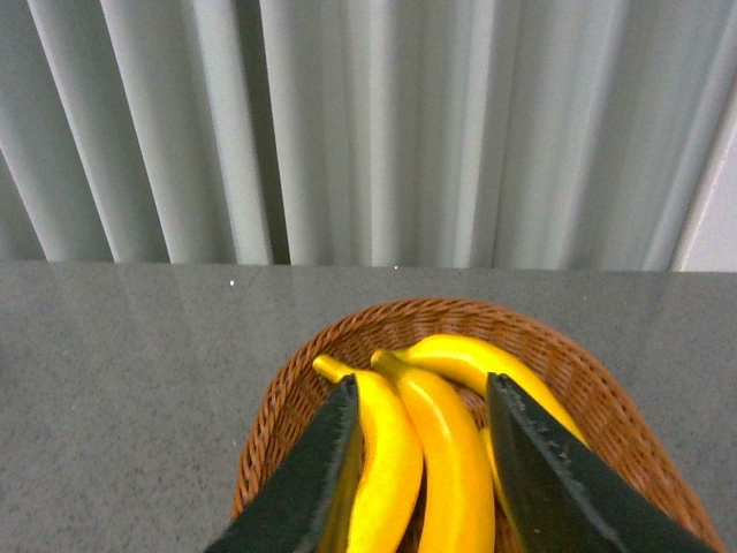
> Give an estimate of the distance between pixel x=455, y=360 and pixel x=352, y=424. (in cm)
31.6 centimetres.
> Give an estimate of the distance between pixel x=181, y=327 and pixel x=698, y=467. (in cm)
49.4 centimetres.
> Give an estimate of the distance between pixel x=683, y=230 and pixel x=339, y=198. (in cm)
45.1 centimetres.
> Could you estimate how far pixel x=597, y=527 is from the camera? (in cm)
6.5 centimetres.
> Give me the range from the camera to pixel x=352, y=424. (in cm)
8.7 centimetres.
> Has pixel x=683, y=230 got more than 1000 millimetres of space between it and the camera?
No.
